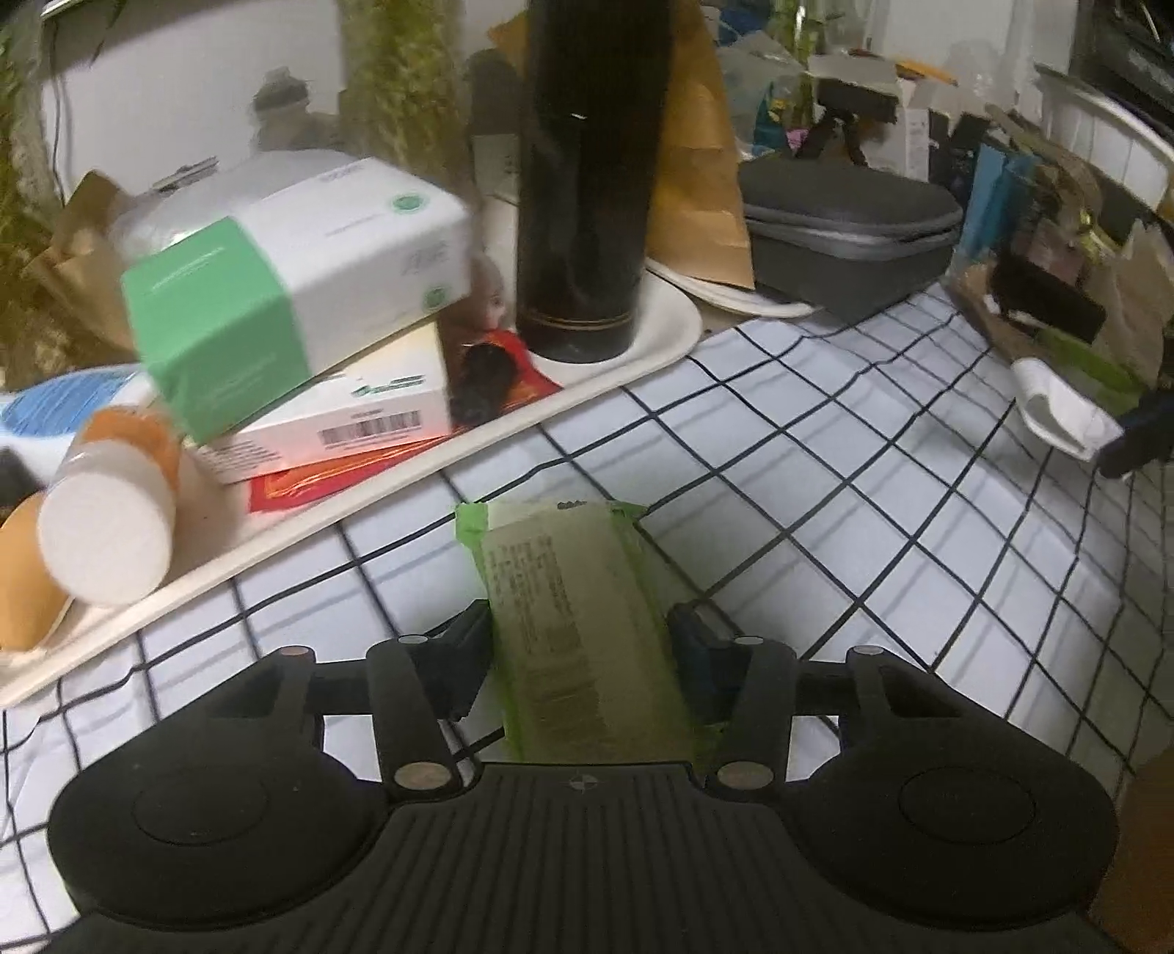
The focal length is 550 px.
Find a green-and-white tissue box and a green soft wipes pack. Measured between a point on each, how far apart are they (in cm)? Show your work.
Green-and-white tissue box: at (293, 287), depth ≈ 15.4 cm
Green soft wipes pack: at (579, 616), depth ≈ 14.3 cm
Gap in the image plane ≈ 13.9 cm
Depth gap = 15.4 - 14.3 = 1.1 cm
Distance = sqrt(gap in the image plane^2 + depth gap^2) = sqrt(13.9^2 + 1.1^2) = 13.9 cm
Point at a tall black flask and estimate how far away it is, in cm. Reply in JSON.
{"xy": [587, 183], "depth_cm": 20.2}
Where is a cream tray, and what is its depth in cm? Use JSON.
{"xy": [630, 366], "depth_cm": 24.6}
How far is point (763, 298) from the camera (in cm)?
31.5
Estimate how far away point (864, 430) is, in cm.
24.4
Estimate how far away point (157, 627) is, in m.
0.149
